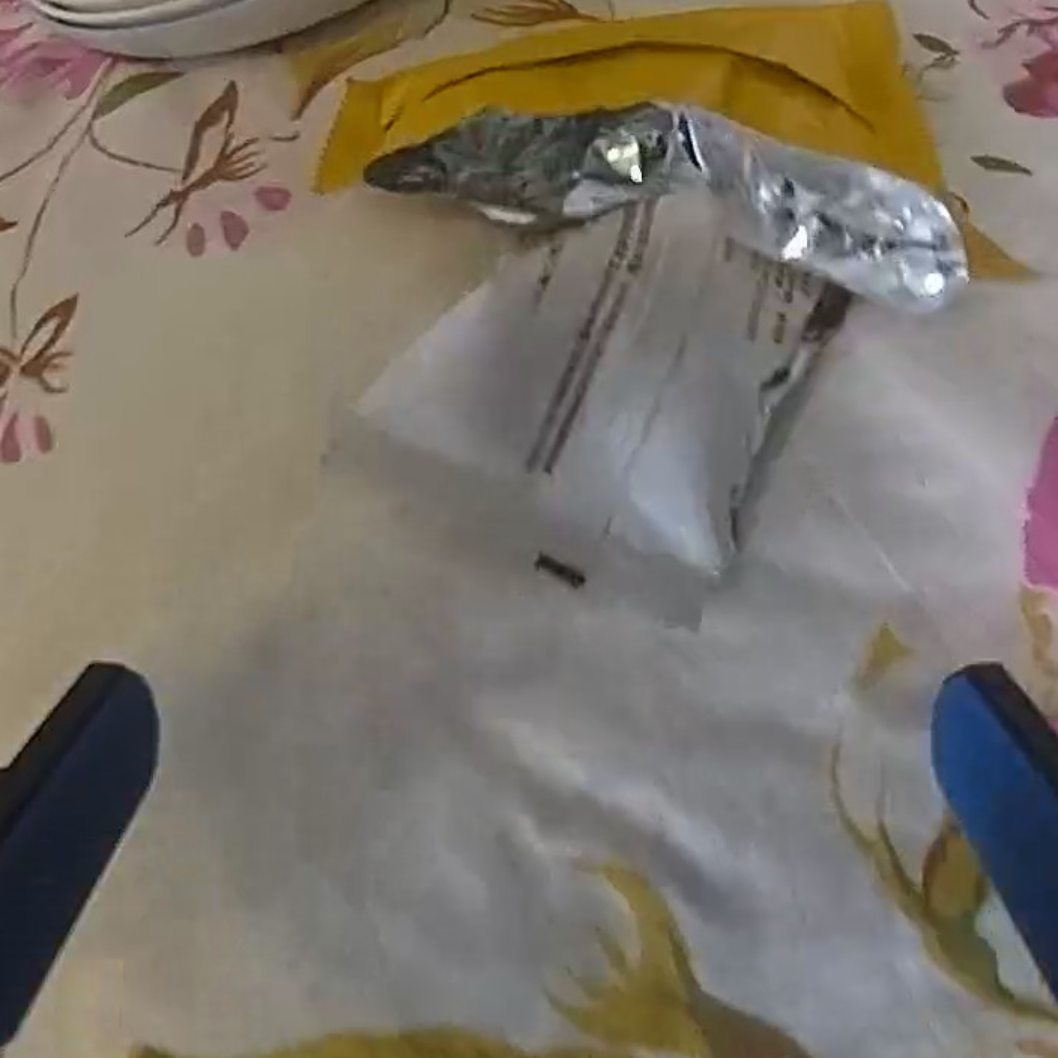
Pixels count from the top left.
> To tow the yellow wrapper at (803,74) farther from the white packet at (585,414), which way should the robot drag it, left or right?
Right
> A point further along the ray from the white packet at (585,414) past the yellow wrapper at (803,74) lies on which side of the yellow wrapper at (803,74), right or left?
Right
